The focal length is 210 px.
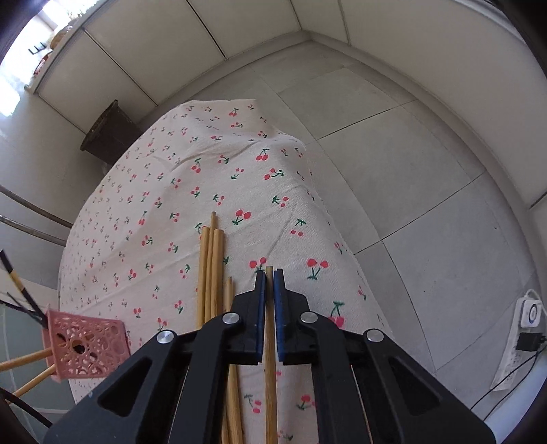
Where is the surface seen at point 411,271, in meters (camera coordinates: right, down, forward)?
(0.261, 0.085, 0.320)

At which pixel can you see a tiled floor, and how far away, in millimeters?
(410, 154), 394 millimeters

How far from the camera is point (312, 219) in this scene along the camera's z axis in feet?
0.510

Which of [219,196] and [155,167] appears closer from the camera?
[219,196]

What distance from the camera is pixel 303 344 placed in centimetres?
7.1

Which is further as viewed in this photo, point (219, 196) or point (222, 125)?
point (222, 125)

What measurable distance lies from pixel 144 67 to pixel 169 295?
3.267ft

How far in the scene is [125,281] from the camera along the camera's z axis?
202 mm

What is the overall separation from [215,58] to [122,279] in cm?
98.2

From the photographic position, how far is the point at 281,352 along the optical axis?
6.9cm

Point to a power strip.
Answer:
(511, 360)

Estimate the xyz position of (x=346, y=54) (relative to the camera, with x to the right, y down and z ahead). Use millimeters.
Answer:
(314, -704, 611)

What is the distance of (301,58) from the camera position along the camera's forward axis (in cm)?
69.1

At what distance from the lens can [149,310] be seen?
17.6 centimetres

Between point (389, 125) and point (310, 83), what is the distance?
0.327 metres

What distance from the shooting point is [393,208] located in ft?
1.224

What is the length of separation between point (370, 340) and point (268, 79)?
0.889 m

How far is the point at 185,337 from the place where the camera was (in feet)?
0.234

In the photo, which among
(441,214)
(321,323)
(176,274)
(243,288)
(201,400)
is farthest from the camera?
(441,214)
